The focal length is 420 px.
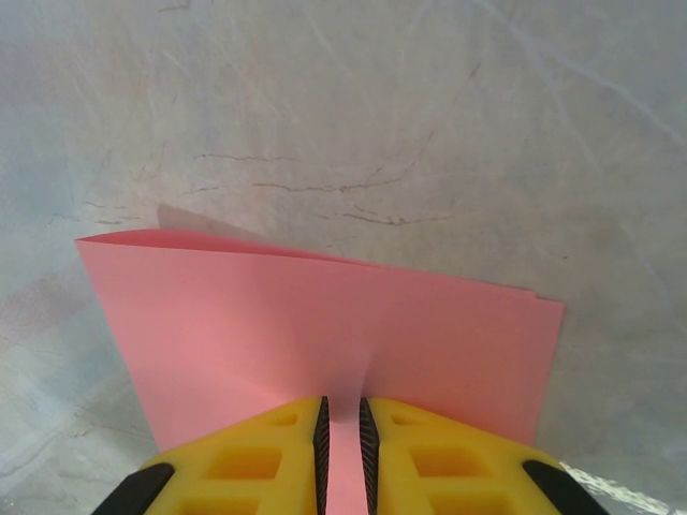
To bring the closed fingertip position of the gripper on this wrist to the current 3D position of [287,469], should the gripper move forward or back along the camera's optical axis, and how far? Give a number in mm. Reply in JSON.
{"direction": "back", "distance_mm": 31}

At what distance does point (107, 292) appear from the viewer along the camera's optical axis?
0.11 metres

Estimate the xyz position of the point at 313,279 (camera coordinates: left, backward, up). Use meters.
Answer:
(0.005, -0.081, -0.004)

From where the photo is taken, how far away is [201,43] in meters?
0.07

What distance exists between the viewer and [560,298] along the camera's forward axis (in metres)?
0.06

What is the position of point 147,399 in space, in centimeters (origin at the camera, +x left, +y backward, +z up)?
(6.1, -13.3, -4.5)

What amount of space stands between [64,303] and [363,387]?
103 millimetres

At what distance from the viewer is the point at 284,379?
0.323 ft

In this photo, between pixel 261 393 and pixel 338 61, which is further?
pixel 261 393

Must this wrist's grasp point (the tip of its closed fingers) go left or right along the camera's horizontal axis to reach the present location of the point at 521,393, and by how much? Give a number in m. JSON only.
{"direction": "right", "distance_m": 0.030}

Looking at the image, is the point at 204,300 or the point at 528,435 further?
the point at 204,300

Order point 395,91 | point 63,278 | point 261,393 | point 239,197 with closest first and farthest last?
1. point 395,91
2. point 239,197
3. point 261,393
4. point 63,278

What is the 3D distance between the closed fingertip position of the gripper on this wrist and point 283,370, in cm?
1.7

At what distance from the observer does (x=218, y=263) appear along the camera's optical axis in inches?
3.54

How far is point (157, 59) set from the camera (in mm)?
77

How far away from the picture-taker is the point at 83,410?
0.17 metres

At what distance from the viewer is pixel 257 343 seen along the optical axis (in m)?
0.10

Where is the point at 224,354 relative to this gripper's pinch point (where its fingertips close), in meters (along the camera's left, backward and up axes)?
(0.030, -0.011, 0.011)

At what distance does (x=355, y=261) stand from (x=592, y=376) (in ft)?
0.14

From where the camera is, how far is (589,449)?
0.07 metres

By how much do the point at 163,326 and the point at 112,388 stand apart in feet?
0.18

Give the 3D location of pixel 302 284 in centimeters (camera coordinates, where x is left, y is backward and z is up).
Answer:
(0.7, -8.3, -0.5)

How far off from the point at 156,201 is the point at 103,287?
0.04 meters

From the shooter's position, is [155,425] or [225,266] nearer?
[225,266]

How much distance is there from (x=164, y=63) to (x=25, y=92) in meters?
0.05

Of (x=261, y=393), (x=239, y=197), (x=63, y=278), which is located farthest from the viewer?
(x=63, y=278)

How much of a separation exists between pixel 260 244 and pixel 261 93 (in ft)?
0.10
